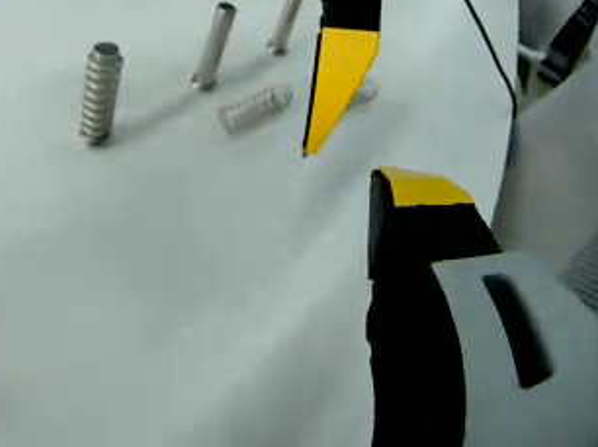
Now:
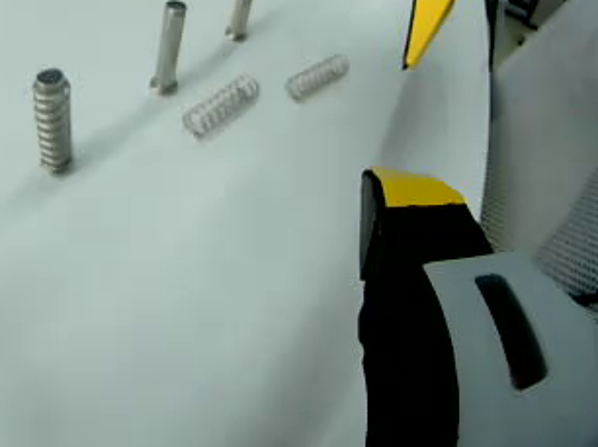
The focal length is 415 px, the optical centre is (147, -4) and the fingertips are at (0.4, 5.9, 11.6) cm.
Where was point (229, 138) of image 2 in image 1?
[259, 139]
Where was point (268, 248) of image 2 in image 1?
[284, 242]
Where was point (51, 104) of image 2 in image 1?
[104, 75]
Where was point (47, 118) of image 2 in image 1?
[97, 88]
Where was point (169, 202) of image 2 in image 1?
[195, 186]
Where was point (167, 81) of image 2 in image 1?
[208, 78]
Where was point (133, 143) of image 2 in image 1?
[169, 129]
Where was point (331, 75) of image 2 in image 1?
[361, 96]
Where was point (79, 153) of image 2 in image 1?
[116, 130]
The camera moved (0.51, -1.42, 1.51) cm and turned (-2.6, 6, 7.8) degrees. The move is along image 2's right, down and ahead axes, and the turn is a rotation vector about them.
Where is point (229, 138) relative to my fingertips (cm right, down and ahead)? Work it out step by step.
Match in image 1: (259, 139)
Lens distortion: significant, but it mostly cancels in the depth
Corrected for the turn = (259, 139) rotated by (2.6, -6, -7.8) degrees = (229, 102)
Disparity in y = 102 - 138 = -36 px
Pixels from centre = 102 - (-4) = 106 px
Depth = (focal length * move down - pixels from centre * move ahead) / disparity = (415 * (-1.42) - 106 * 1.51) / (-36) = (-589.3 - 160.06) / (-36) = -749.36 / (-36) = 20.8 cm
Right of the camera ~ 4.4 cm
Down from the camera ~ 7.6 cm
From the fingertips = (right, down, depth) - fingertips = (4.4, 7.6, 20.8) - (0.4, 5.9, 11.6) = (4.0, 1.7, 9.2) cm
Between the fingers? no
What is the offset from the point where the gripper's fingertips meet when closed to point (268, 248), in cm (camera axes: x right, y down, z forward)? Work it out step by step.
Match in image 1: (284, 242)
Lens distortion: too large to triangulate
Depth by eye ~ 15.3 cm
Right of the camera ~ 5.4 cm
Down from the camera ~ 11.2 cm
From the fingertips = (right, down, depth) - fingertips = (5.4, 11.2, 15.3) - (0.4, 5.9, 11.6) = (5.0, 5.3, 3.7) cm
Between the fingers? no
